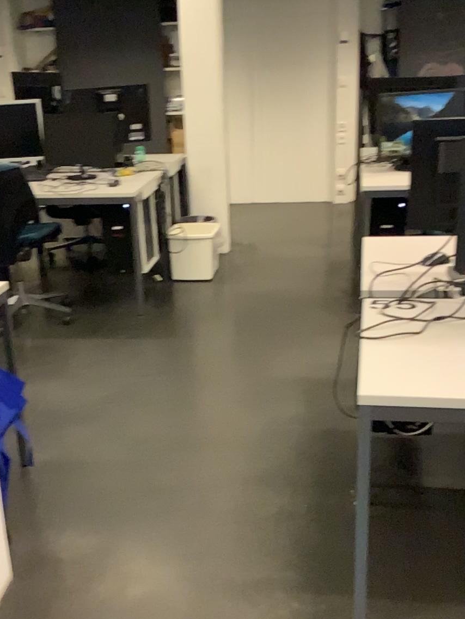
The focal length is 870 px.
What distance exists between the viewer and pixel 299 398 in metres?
3.82

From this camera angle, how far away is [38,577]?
2574 millimetres

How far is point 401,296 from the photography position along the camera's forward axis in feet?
9.09

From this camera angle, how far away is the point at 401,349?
2.28m

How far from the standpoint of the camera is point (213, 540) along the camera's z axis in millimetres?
2756

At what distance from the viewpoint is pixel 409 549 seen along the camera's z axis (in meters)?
2.66

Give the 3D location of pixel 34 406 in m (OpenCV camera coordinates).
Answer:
(-0.88, 0.43, 3.81)

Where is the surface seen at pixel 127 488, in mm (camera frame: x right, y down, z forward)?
(-380, 650, 3104)

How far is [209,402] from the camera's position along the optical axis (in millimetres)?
3821

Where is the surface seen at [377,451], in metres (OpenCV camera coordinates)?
(0.55, 0.54, 3.28)

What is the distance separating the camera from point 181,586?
252 cm

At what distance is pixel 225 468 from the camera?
3.23m
